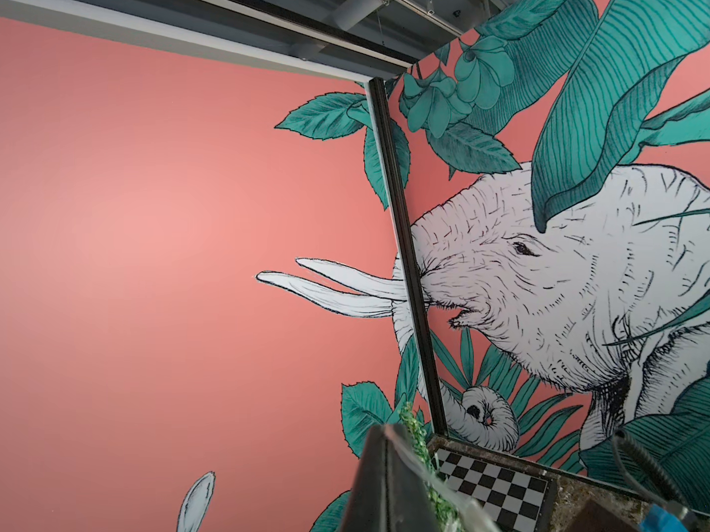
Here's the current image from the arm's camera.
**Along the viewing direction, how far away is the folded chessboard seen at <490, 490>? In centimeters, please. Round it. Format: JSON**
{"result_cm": 69}

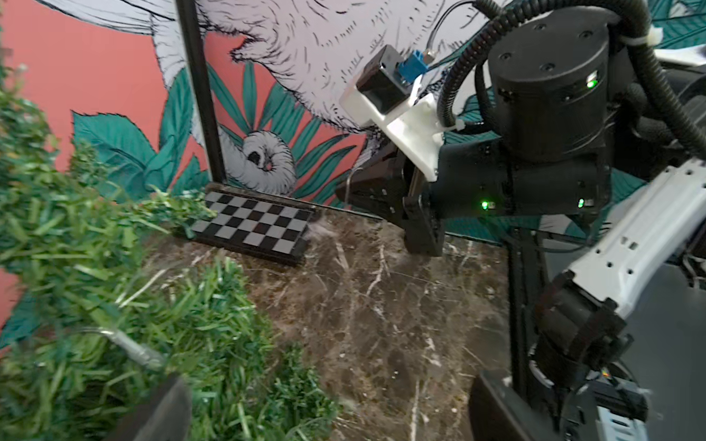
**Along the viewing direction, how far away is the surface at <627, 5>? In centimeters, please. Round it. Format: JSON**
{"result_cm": 18}

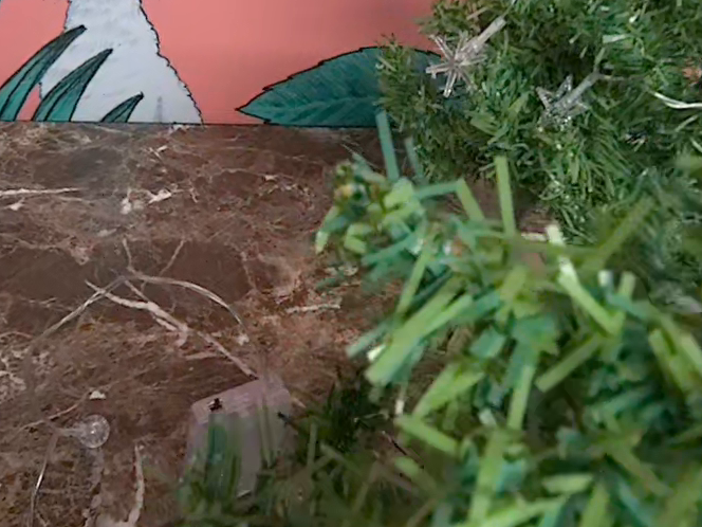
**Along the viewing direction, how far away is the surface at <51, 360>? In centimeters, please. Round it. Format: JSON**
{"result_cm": 44}

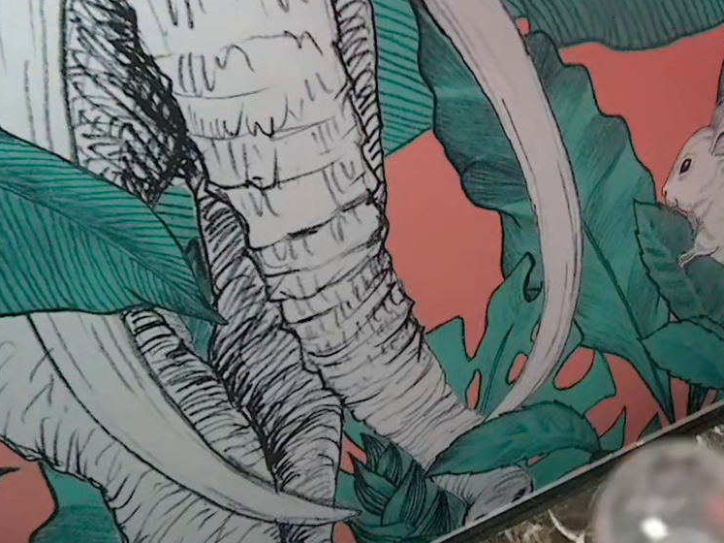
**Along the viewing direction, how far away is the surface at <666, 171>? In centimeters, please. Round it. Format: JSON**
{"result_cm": 54}

